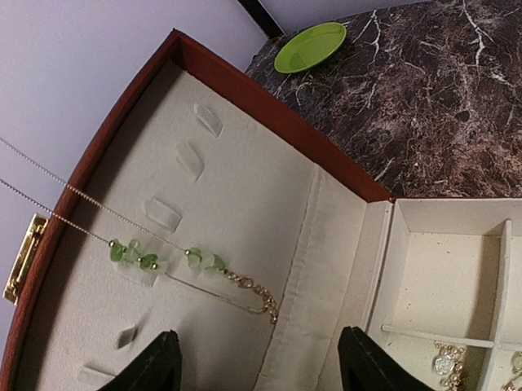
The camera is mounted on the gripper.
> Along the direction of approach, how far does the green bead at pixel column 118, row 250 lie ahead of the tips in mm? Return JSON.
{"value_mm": 21}
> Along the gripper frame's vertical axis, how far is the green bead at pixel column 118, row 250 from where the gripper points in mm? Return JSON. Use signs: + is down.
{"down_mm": -26}
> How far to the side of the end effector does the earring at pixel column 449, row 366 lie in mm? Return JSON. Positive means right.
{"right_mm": 133}
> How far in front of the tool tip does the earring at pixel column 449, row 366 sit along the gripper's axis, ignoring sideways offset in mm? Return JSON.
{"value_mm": 15}
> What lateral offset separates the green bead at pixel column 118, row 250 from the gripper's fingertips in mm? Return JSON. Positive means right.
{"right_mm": -57}
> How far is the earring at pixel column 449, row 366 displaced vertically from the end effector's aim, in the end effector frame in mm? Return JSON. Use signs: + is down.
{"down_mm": 76}
